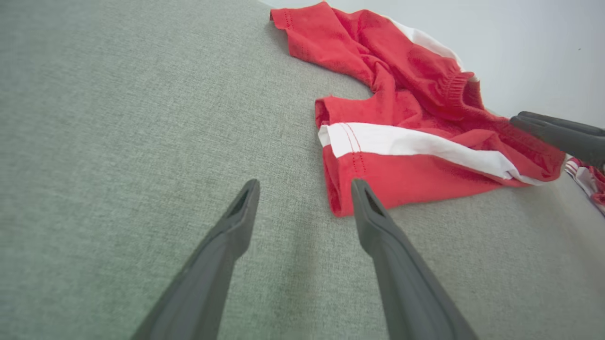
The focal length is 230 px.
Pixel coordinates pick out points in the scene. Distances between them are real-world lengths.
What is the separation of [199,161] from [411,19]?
594mm

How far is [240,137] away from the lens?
0.475ft

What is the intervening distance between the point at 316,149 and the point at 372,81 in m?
0.124

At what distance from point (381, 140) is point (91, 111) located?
16.9 centimetres

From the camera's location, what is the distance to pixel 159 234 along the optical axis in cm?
10.3

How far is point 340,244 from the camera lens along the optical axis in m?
0.130

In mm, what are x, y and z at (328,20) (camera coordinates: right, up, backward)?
(29, 153, -241)

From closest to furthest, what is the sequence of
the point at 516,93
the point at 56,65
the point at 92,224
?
1. the point at 92,224
2. the point at 56,65
3. the point at 516,93

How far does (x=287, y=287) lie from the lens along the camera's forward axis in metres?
0.110

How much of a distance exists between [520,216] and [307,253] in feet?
0.721

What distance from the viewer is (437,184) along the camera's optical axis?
17.3 centimetres

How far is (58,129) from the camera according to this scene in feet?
0.361

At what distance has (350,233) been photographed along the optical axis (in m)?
0.136

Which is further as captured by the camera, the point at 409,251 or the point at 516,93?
the point at 516,93

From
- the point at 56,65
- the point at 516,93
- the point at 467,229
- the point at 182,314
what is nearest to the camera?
the point at 182,314

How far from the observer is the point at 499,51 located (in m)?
0.548

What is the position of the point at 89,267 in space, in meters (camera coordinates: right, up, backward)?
(-0.085, -0.042, -0.089)

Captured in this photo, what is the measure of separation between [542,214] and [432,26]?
481 mm

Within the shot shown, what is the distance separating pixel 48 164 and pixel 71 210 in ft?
0.089

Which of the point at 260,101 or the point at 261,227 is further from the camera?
the point at 260,101

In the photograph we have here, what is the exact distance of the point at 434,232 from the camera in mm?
159

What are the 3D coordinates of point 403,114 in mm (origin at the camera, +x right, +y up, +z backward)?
(100, 48, -223)
